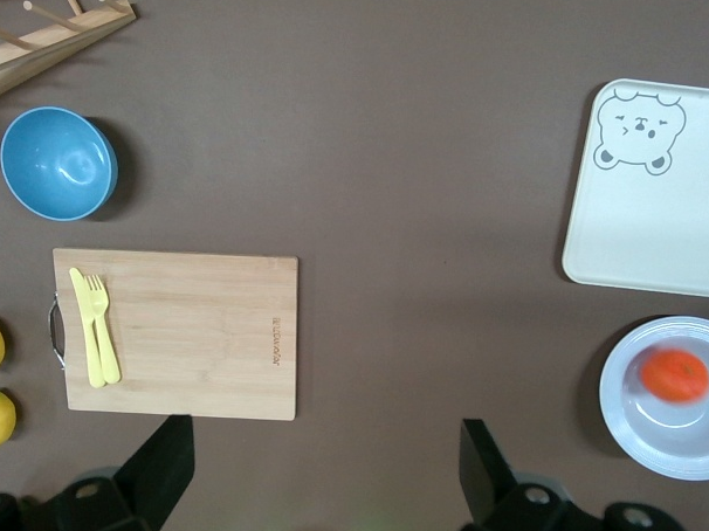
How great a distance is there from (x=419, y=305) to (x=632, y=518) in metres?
0.539

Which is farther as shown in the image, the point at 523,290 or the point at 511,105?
the point at 523,290

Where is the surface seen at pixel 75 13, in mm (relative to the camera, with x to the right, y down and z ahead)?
(-345, -312, 563)

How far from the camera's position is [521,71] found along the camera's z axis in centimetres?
57.7

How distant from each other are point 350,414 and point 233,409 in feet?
0.557

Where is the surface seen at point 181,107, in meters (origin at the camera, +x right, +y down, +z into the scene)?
(-0.222, -0.205, 0.586)

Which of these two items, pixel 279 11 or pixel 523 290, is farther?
pixel 523 290

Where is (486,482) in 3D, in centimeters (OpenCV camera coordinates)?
(3.5, 5.7, 11.8)

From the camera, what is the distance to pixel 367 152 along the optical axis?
1.955 ft

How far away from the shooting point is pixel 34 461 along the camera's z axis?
677 mm

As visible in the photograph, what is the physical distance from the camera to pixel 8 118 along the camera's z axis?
589mm

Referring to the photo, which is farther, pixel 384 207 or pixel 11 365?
pixel 11 365

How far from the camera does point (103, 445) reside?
0.671 meters

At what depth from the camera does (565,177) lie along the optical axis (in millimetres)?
601

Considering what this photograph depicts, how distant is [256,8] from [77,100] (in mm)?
259

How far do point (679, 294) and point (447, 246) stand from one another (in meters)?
0.338

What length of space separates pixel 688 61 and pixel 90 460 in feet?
3.273

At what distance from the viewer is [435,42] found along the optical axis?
57.1cm

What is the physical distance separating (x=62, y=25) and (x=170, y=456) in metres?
0.589

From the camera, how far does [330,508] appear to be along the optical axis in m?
0.691

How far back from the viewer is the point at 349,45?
57.2 cm

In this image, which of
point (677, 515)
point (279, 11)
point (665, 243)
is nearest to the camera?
point (279, 11)

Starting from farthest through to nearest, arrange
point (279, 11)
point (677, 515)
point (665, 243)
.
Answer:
point (677, 515) > point (665, 243) > point (279, 11)
